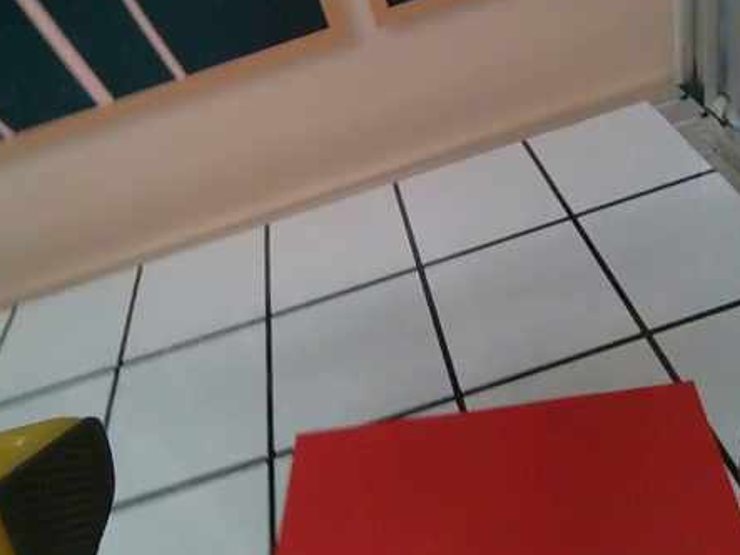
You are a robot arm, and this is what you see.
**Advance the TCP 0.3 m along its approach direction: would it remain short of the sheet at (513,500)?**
No.

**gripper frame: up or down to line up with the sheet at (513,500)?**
Down.

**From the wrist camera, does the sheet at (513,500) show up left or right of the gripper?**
Right!

